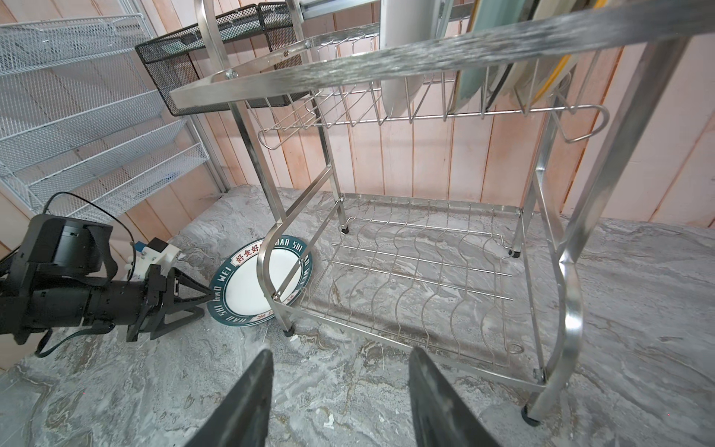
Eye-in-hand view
Prompt: If the plate seen at [239, 306] were slid straight up to the top edge of the photo, would it still be in the right half?
Response: No

Prompt: Turning the camera which way, left or right, would fail to move the plate seen at [239, 306] toward the centre of the frame?
Response: Right

